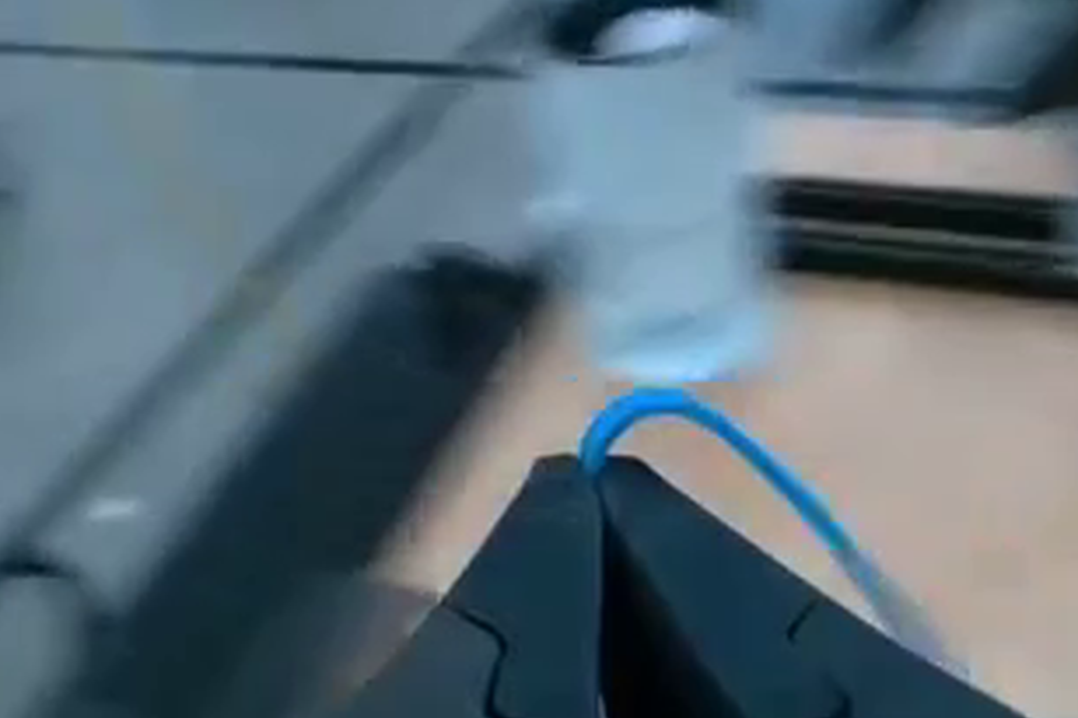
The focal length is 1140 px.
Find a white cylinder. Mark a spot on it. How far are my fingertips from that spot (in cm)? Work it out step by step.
Where the fingertips would meet: pixel (579, 493), depth ≈ 11.0 cm
White cylinder: pixel (642, 92), depth ≈ 50.0 cm
Forward = object depth − fingertip depth = 50.0 − 11.0 = 39.0 cm
Right of the fingertips ≈ 6.4 cm
Down from the fingertips ≈ -10.8 cm
Distance = √(forward² + right² + down²) = √(39.0² + 6.4² + (-10.8)²) = 41.0 cm
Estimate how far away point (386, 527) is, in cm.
55.2
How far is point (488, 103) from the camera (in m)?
2.78
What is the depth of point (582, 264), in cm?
58.6
